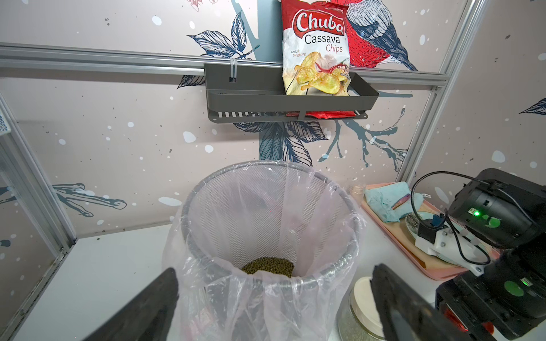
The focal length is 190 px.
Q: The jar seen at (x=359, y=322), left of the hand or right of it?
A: right
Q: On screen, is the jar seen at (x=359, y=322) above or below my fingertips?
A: below
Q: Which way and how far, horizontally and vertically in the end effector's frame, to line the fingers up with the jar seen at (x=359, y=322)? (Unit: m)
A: 0.140 to the right, 0.257 down
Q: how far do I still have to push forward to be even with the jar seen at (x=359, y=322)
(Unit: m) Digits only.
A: 0.104
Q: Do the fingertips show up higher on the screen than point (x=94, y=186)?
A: no
